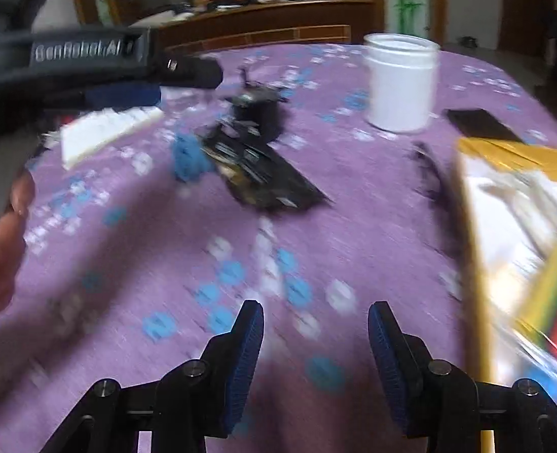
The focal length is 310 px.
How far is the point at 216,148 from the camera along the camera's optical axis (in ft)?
0.930

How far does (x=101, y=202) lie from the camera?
0.306 metres

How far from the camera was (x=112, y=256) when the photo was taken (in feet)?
0.792

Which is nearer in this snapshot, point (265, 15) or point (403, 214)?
point (403, 214)

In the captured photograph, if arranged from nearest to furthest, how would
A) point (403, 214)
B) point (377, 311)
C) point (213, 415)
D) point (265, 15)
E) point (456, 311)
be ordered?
point (213, 415)
point (377, 311)
point (456, 311)
point (403, 214)
point (265, 15)

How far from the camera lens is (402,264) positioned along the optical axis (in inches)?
7.75

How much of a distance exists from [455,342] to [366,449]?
3.14 inches

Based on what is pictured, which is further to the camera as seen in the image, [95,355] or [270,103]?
[270,103]

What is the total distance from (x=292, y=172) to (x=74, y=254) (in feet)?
0.715

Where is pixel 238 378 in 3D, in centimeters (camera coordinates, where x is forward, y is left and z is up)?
(8.3, 1.3, -4.4)

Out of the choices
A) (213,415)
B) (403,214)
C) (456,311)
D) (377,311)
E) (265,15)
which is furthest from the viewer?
(265,15)

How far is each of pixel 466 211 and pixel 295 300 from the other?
13.0 cm

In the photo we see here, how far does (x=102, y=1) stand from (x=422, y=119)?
165.4 centimetres

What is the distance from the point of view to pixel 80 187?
0.341 metres

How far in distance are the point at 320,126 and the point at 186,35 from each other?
1.123m

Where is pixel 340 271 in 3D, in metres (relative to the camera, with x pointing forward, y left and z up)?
(0.201, -0.041, -0.029)

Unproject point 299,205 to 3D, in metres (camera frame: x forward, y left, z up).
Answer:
(0.229, -0.015, 0.015)

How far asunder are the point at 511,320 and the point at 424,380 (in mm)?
108

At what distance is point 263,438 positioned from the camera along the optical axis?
0.131m

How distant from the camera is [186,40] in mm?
1122

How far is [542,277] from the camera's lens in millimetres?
138

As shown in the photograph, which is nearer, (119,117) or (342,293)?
(342,293)

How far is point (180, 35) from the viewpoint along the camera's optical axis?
3.631ft
